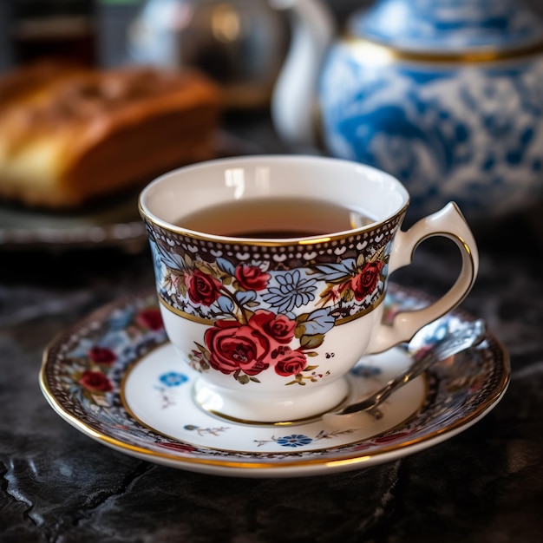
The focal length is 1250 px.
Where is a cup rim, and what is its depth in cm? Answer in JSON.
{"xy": [265, 242], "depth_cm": 36.8}
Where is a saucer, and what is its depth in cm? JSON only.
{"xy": [182, 434], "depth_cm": 38.8}
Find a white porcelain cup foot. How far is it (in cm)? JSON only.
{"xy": [270, 402], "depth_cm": 39.9}
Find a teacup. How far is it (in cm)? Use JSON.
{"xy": [285, 278], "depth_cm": 37.5}
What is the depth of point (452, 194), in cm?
53.5
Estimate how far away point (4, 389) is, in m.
0.442
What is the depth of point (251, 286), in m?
0.376
